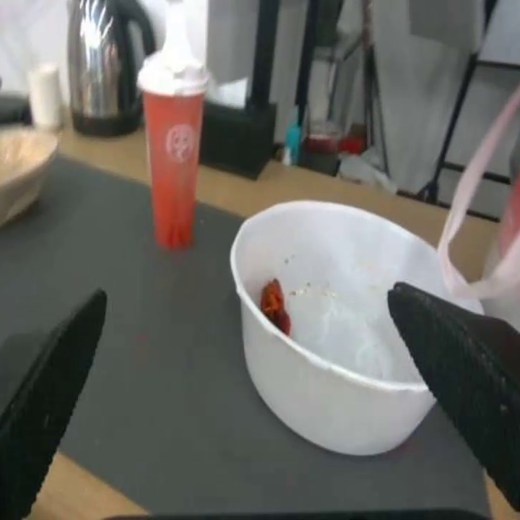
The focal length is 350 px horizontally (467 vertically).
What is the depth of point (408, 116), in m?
2.550
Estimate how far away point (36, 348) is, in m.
0.089
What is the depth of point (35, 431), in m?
0.082
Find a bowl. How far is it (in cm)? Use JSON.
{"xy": [340, 380], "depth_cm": 26.3}
